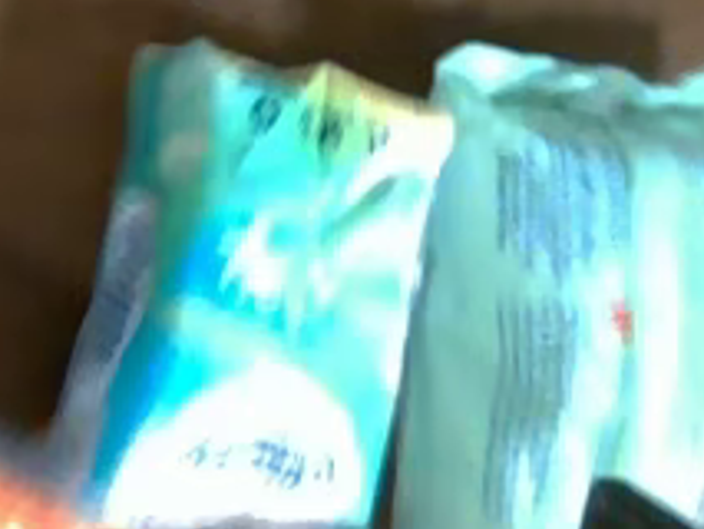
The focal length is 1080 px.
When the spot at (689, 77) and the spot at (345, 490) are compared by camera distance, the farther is the spot at (689, 77).
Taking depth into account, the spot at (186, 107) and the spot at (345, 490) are 2.7in apart.
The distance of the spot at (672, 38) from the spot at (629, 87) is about 1.8in.
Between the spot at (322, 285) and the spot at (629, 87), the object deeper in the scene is the spot at (629, 87).
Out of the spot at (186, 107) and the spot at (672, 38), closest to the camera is the spot at (186, 107).
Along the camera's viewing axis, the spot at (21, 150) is 6.6in out.
